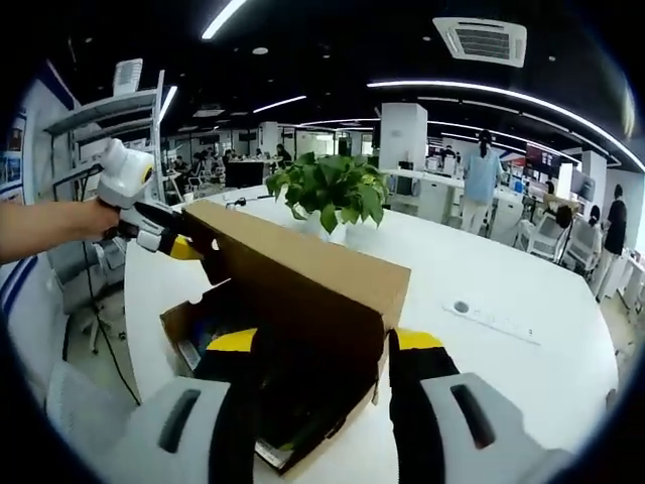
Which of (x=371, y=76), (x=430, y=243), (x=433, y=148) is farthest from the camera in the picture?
(x=433, y=148)

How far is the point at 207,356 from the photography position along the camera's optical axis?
0.230 feet

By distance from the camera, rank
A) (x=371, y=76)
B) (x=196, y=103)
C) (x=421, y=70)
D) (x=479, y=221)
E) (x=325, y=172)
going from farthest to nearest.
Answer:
(x=196, y=103) > (x=371, y=76) > (x=421, y=70) > (x=479, y=221) > (x=325, y=172)

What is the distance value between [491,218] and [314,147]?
16.763ft

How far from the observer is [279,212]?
1030mm

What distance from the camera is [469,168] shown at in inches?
78.21

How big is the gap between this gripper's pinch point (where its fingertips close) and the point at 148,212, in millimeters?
306

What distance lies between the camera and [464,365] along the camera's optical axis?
0.859ft

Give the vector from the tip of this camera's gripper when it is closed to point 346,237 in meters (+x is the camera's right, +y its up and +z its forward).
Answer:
(0.070, 0.059, 0.635)

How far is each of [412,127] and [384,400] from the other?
5658 millimetres

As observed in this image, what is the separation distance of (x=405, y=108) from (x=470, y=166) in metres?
3.508

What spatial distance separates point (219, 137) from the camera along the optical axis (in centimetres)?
551.0

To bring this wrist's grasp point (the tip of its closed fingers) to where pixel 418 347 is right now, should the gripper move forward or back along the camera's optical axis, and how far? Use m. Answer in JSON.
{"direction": "back", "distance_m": 0.046}

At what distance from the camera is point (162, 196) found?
1.566 m

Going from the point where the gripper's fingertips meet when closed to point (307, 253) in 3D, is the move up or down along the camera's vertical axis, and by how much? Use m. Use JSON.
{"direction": "up", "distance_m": 0.044}

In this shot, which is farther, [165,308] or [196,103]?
[196,103]

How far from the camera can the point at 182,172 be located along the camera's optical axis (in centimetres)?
425.8

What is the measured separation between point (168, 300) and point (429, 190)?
124.66 inches

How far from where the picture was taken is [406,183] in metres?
4.598

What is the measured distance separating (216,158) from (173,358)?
641.5cm

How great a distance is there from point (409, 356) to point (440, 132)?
7.014 meters

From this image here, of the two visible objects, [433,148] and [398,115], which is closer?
[398,115]

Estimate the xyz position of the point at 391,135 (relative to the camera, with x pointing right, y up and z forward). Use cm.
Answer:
(177.8, 269.3, 491.2)

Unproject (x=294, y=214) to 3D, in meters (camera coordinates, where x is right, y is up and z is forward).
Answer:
(-0.106, 0.089, 0.776)

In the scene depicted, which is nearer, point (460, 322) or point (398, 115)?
point (460, 322)

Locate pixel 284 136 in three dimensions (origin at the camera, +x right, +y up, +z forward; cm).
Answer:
(-116.3, 305.0, 579.1)

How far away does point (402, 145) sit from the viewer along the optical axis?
482.7cm
